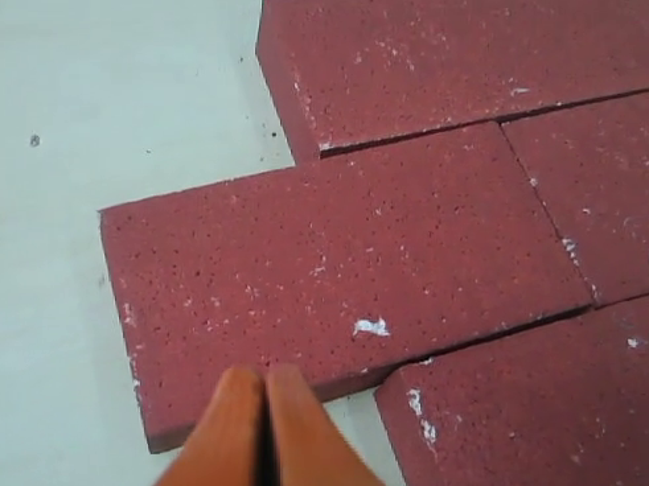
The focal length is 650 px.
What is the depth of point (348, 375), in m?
0.310
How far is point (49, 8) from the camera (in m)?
0.456
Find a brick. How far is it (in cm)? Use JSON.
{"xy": [372, 62], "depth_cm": 39.6}
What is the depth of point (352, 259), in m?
0.336
